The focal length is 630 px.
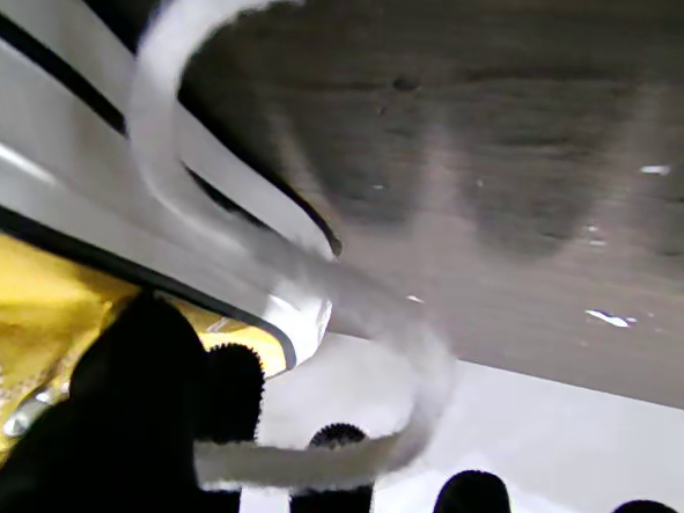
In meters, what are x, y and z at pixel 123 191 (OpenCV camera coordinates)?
(-0.034, -0.010, 0.095)

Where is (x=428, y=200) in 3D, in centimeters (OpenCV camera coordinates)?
(1.7, -1.1, 13.6)

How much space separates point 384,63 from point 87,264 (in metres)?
0.051

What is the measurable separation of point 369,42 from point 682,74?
0.033 m

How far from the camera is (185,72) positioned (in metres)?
0.096

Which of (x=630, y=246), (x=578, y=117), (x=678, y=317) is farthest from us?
(x=678, y=317)

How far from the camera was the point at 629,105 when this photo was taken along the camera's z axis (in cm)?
8.0

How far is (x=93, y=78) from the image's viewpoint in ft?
0.284

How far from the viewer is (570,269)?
0.168m

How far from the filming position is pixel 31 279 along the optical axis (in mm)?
87

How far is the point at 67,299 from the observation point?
94 millimetres

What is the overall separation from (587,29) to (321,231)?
9.5 centimetres

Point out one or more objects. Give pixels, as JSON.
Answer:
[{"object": "lace", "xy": [152, 119]}]

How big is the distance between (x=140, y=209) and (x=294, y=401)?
378 mm

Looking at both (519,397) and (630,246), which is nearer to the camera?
(630,246)

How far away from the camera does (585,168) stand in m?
0.102

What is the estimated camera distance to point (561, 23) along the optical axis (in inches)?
2.62

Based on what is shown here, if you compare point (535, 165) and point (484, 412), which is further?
point (484, 412)
